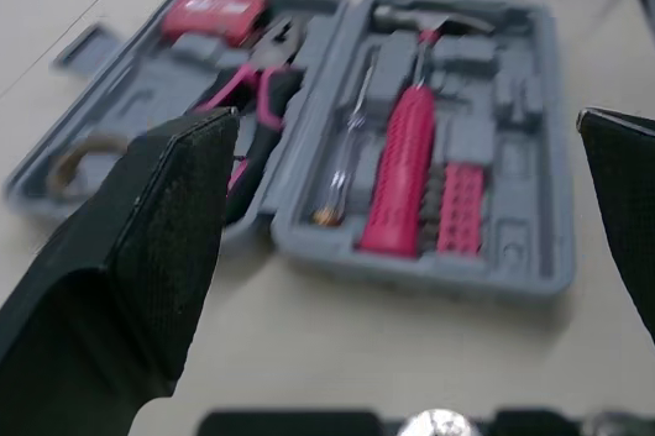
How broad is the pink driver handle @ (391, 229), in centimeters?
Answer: 2.2 cm
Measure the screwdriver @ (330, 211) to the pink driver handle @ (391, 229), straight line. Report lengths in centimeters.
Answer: 3.0 cm
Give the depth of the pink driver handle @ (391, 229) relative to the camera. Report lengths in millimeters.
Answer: 194 mm
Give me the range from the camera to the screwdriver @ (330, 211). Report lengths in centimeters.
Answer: 20.8 cm
